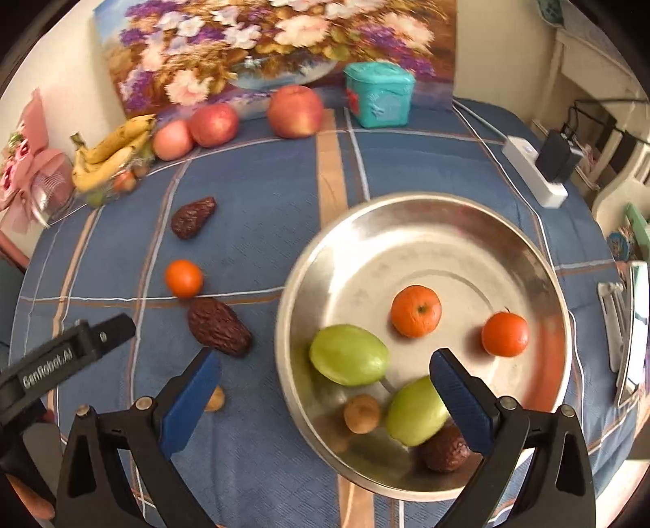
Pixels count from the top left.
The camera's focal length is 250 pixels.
Input: What would you say the width of the green fruit at 350,356 is? Tell me briefly.
Output: It measures about 0.050 m.
Input: Which is nearest the camera out of the green fruit at 350,356 and the white power strip at 520,152? Tell me briefly.
Output: It looks like the green fruit is nearer.
Input: Tell me the distance from the viewpoint to the wrinkled dark date at 215,325. Tell me briefly.
Output: It's 0.168 m away.
